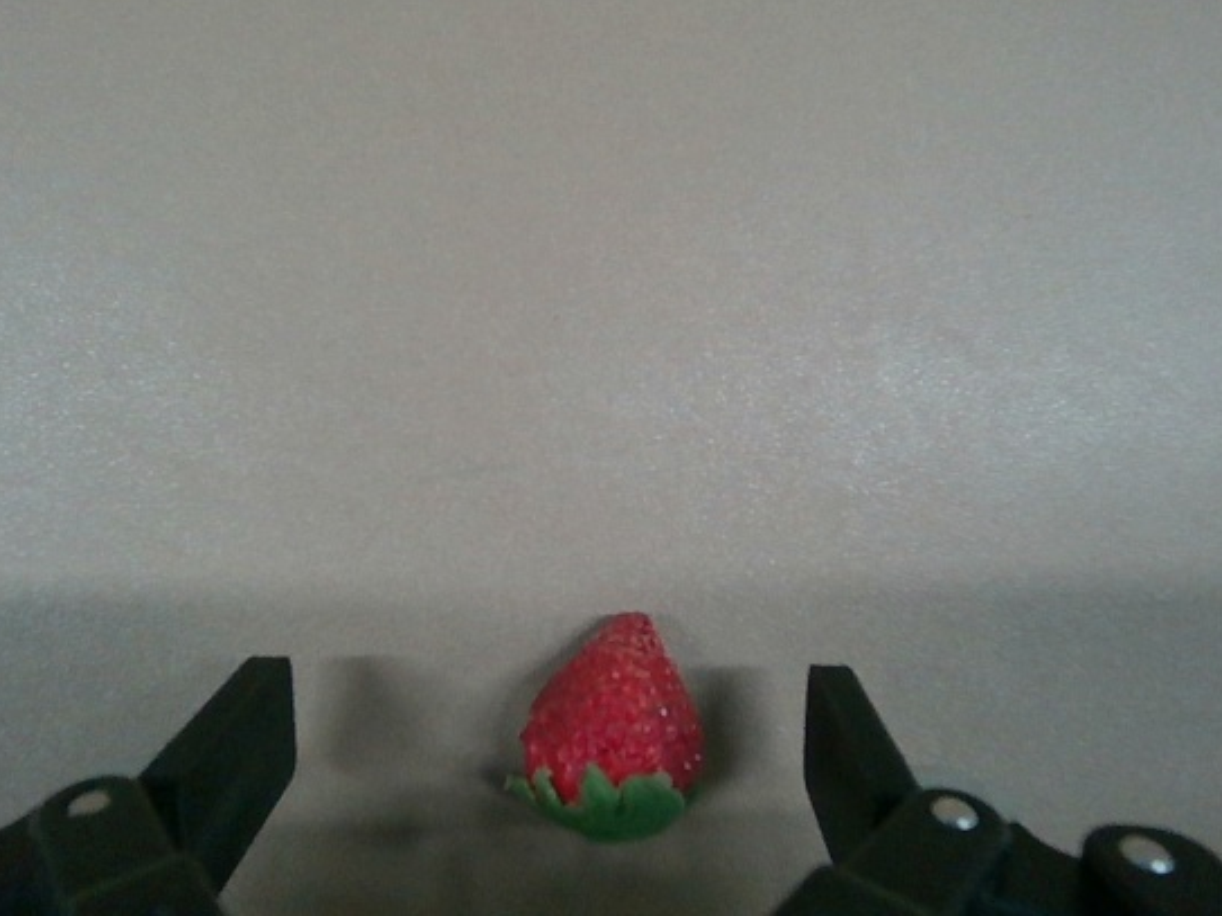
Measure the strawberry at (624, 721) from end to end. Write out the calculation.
Physical size ≈ 3.3 cm
Edges: (572, 828), (663, 644)
Apparent size = √((663 - 572)² + (828 - 644)²) = 205 px
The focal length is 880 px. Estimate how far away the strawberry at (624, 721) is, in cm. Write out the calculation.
Distance from the camera = focal length · physical size / apparent size = 880 · 3.3 / 205 = 14.2 cm
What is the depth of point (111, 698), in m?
0.15
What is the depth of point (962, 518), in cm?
17.3
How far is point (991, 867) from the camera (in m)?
0.10
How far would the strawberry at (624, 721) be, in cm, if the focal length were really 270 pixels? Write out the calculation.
Distance from the camera = focal length · physical size / apparent size = 270 · 3.3 / 205 = 4.3 cm
